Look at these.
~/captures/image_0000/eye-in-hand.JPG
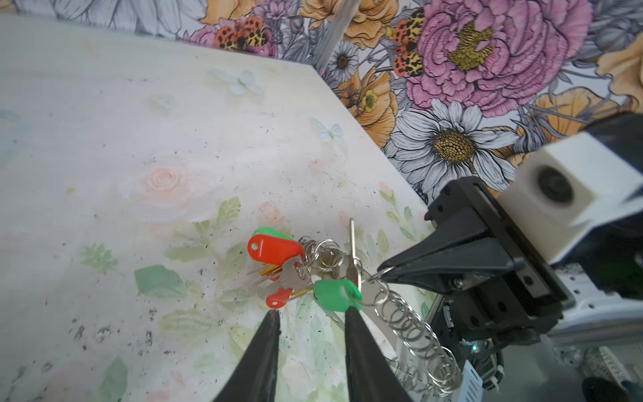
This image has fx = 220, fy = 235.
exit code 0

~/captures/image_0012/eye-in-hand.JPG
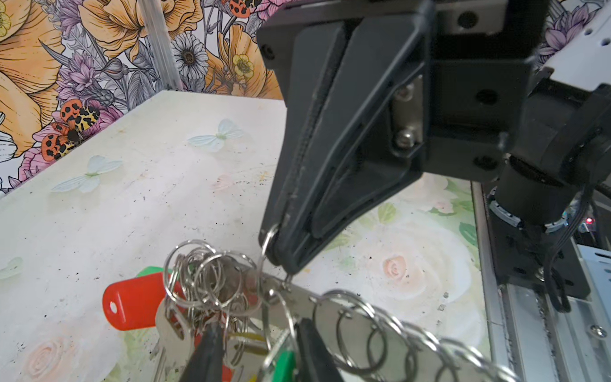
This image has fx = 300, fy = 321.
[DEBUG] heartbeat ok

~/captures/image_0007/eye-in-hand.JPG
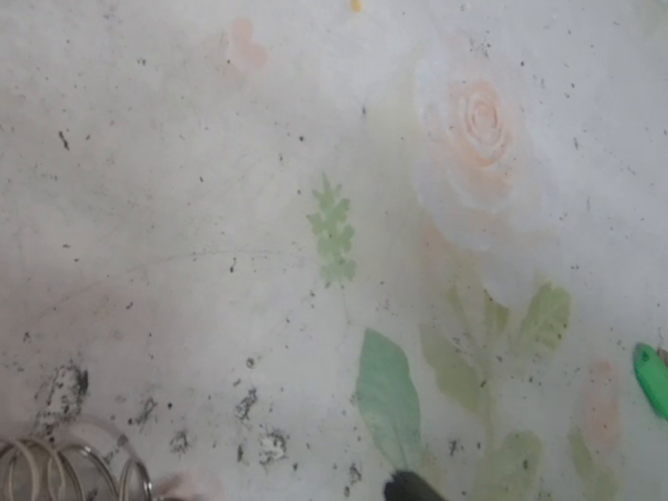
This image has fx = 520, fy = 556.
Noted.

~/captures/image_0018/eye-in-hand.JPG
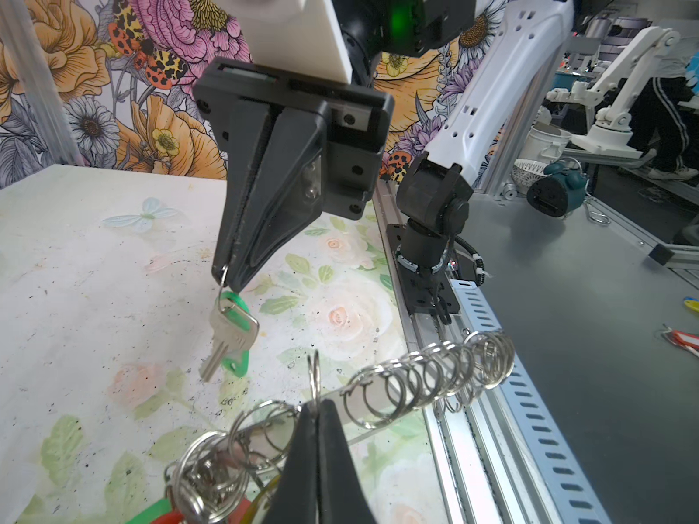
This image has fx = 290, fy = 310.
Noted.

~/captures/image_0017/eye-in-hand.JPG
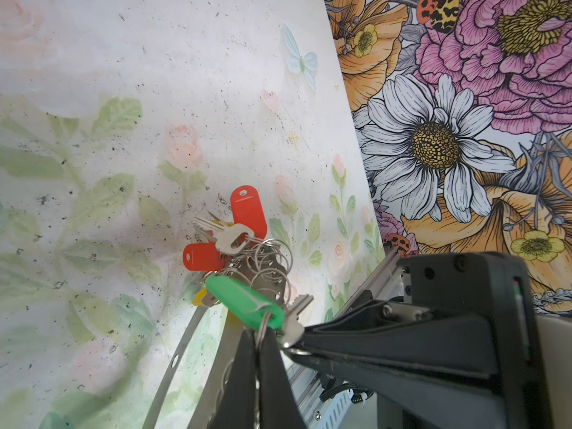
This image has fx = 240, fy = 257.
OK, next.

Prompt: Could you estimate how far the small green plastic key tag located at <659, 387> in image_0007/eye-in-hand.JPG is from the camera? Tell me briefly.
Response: Roughly 14.4 inches from the viewpoint.

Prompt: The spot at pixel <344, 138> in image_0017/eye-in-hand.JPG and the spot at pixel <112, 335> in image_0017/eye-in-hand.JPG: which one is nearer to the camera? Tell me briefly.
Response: Going with the spot at pixel <112, 335> in image_0017/eye-in-hand.JPG.

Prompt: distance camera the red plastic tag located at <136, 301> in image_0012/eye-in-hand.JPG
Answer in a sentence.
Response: That's 5.2 inches.

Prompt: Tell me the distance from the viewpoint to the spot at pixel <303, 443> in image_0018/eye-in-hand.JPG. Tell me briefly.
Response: Approximately 2.9 inches.

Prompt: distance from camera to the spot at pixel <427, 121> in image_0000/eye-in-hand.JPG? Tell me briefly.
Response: Roughly 25.8 inches.

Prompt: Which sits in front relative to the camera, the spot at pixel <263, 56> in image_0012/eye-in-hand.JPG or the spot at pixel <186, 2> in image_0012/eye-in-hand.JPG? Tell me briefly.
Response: Going with the spot at pixel <263, 56> in image_0012/eye-in-hand.JPG.

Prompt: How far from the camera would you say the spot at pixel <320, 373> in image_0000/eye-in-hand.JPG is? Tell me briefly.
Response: Somewhere near 10.6 inches.

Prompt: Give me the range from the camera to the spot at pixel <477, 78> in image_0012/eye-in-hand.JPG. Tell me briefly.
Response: 4.3 inches, roughly.

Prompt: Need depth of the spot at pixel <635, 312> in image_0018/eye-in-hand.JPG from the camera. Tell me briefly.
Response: 18.6 inches from the camera.

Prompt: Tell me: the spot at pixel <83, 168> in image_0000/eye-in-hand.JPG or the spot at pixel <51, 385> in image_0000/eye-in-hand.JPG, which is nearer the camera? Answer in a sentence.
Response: It looks like the spot at pixel <51, 385> in image_0000/eye-in-hand.JPG is nearer.

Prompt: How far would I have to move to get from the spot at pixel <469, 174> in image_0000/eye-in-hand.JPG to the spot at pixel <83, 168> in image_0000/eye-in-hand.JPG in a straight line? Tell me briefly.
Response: About 30.8 inches.

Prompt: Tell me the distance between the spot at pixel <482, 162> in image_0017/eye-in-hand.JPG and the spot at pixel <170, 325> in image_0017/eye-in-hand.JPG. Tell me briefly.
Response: Just about 24.6 inches.

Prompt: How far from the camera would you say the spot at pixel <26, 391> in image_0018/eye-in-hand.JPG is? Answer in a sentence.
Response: It's roughly 9.7 inches from the lens.

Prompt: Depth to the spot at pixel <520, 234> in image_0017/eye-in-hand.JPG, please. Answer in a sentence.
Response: That's 20.9 inches.

